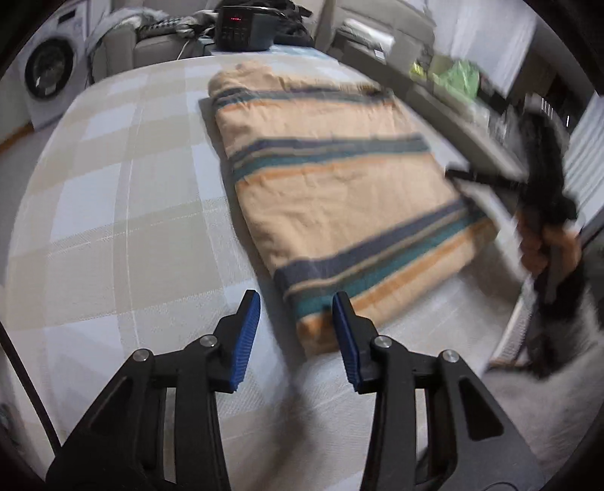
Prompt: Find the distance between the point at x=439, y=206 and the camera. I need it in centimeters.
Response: ~20.0 centimeters

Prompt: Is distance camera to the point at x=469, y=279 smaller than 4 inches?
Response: No

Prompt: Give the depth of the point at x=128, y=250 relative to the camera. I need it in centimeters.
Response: ~14.2 centimeters

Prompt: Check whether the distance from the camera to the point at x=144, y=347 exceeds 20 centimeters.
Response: No

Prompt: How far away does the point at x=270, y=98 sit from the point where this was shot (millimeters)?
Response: ~244 millimeters

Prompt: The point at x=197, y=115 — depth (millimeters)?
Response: ~254 millimeters

